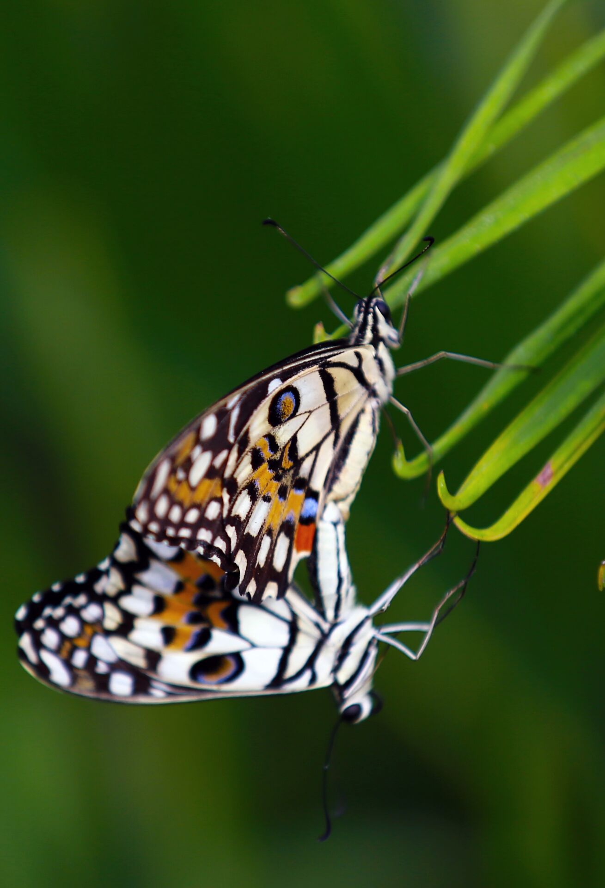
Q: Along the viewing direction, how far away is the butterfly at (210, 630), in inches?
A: The image puts the butterfly at (210, 630) at a depth of 6.2 in.
